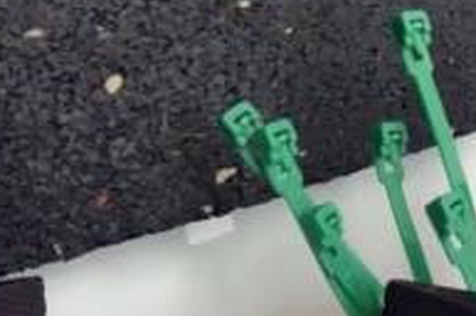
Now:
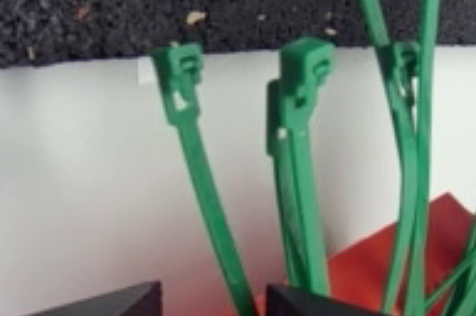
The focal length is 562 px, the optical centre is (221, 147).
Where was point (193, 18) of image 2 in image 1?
[223, 176]
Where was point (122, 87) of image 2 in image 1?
[170, 254]
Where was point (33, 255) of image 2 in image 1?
out of view
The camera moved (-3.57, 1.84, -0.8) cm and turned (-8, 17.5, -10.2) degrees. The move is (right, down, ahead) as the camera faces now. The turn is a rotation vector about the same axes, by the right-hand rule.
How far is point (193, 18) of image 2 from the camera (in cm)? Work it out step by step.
In image 1: (223, 176)
Lens distortion: small
With the camera's turn undone = (223, 176) rotated by (8, -17.5, 10.2) degrees = (48, 81)
Shift in x = 48 − 193 = -145 px
Pixels from centre = 48 − 221 = -173 px
Depth = (focal length × move right − pixels from centre × move ahead) / shift = (562 × (-3.57) − (-173) × (-0.8)) / (-145) = (-2006.34 − 138.4) / (-145) = -2144.74 / (-145) = 14.8 cm
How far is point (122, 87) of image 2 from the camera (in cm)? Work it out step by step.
In image 1: (170, 254)
Lens distortion: small
With the camera's turn undone = (170, 254) rotated by (8, -17.5, 10.2) degrees = (-24, 152)
Shift in x = -24 − 122 = -146 px
Pixels from centre = -24 − 221 = -245 px
Depth = (focal length × move right − pixels from centre × move ahead) / shift = (562 × (-3.57) − (-245) × (-0.8)) / (-146) = (-2006.34 − 196) / (-146) = -2202.34 / (-146) = 15.1 cm
